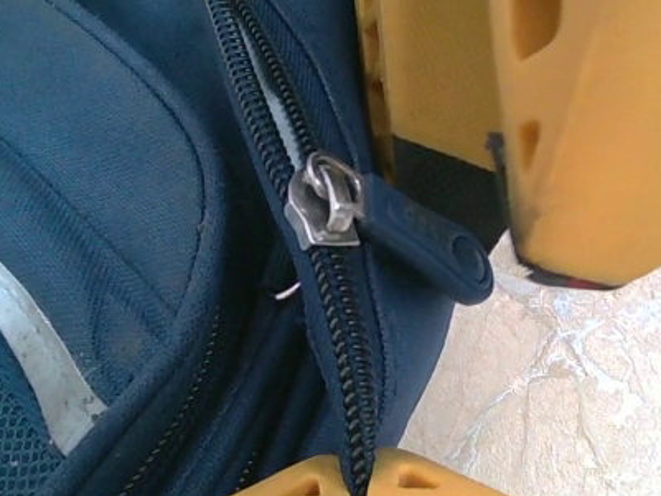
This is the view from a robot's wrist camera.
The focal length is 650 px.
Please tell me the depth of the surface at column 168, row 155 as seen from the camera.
Estimated at 4.8 inches.
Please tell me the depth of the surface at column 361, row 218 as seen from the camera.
Estimated at 3.6 inches.
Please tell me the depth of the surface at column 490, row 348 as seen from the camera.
Estimated at 7.4 inches.
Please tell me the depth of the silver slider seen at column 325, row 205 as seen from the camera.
Estimated at 3.6 inches.
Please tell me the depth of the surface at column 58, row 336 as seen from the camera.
Estimated at 4.3 inches.
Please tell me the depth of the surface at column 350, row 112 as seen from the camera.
Estimated at 4.4 inches.
